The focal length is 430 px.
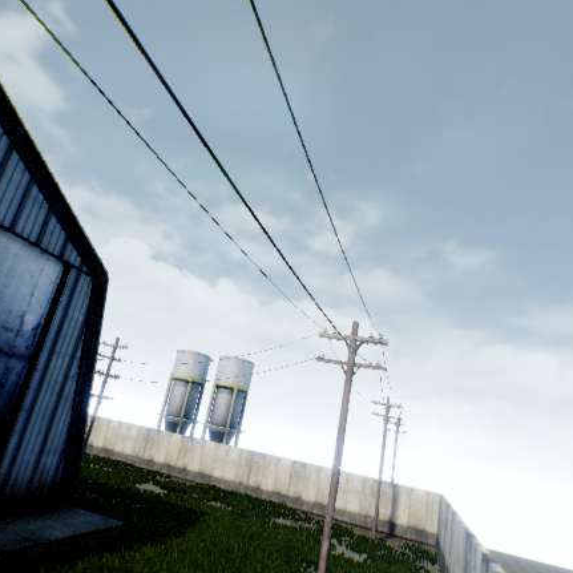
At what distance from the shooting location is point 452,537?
20.4 meters

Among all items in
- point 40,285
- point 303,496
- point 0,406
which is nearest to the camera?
point 0,406

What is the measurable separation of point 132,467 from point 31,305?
27.0 meters

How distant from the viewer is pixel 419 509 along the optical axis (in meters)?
32.6

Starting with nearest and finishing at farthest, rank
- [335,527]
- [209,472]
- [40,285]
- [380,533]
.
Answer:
[40,285]
[335,527]
[380,533]
[209,472]

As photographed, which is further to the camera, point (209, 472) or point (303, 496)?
point (209, 472)

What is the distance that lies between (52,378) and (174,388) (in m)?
31.2

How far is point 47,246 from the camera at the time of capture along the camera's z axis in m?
17.9

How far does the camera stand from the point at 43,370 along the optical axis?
18.1 metres

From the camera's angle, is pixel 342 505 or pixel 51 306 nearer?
pixel 51 306

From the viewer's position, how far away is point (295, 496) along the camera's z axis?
35.3 metres

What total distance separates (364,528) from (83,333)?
26.7 metres

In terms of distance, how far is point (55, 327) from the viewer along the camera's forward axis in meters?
18.6

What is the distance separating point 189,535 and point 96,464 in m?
20.2

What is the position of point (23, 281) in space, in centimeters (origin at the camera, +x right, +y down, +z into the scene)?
(-1073, -16, 1692)

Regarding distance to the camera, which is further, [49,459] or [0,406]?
[49,459]

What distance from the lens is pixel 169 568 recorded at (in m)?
15.5

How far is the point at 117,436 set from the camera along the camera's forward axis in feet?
136

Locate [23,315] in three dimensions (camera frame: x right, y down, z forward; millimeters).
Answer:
(-10805, 1249, 17009)

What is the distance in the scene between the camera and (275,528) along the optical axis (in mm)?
25018

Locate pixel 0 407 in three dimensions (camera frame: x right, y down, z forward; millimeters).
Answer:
(-11316, 4825, 16286)

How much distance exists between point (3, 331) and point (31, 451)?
555 centimetres

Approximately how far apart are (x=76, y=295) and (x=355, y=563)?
19528 mm
